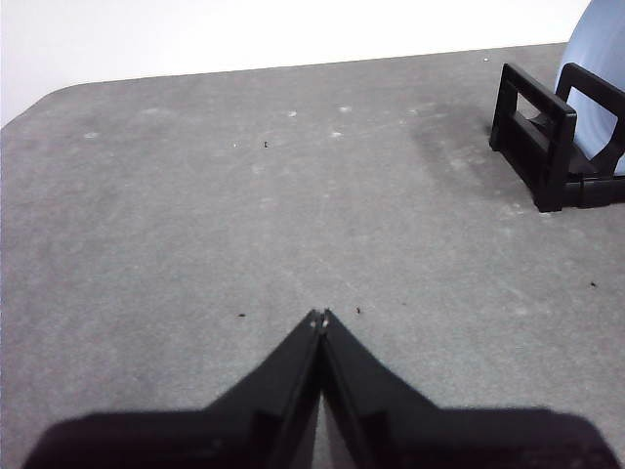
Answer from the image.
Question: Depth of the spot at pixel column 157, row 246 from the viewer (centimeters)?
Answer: 33.1 cm

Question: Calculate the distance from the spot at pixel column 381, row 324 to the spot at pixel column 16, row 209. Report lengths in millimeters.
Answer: 335 mm

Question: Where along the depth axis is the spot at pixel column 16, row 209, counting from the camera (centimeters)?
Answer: 38.7 cm

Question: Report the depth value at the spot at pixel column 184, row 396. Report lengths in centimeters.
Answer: 22.8 cm

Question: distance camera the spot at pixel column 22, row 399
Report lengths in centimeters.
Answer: 23.3 cm

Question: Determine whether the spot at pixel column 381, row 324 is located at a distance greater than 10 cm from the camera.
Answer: yep

